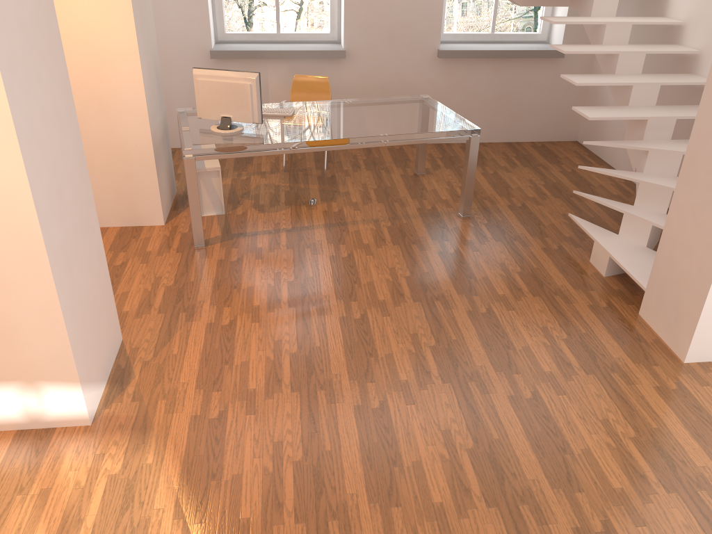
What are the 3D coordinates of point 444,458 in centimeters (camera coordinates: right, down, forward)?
(40, 87, 281)

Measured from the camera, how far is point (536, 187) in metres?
5.73

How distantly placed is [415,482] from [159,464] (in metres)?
1.14

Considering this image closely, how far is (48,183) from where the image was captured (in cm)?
254

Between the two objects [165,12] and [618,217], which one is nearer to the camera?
[618,217]

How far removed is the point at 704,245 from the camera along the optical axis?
325 centimetres

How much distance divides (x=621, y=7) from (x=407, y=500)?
5405 millimetres

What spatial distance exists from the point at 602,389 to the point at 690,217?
41.6 inches

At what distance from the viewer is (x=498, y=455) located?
9.28 feet

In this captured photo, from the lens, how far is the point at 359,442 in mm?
2885

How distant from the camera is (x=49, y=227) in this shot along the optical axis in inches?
99.8

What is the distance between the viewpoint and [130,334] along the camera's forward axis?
360 cm

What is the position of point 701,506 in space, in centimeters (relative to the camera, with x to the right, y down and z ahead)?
(146, 101, 260)

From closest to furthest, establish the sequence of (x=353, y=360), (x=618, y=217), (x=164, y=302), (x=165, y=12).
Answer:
(x=353, y=360)
(x=164, y=302)
(x=618, y=217)
(x=165, y=12)

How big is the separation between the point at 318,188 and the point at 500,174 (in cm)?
182

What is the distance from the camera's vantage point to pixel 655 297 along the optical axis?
3.71m

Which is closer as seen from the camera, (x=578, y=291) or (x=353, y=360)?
(x=353, y=360)

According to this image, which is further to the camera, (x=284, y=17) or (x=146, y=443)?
(x=284, y=17)

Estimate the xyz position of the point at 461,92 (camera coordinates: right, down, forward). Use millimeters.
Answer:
(1124, -1858, 6577)

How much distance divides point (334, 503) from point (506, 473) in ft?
2.54

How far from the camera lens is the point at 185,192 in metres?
5.46

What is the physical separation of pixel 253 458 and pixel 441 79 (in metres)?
4.85

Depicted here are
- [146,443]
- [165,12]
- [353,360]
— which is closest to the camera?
[146,443]
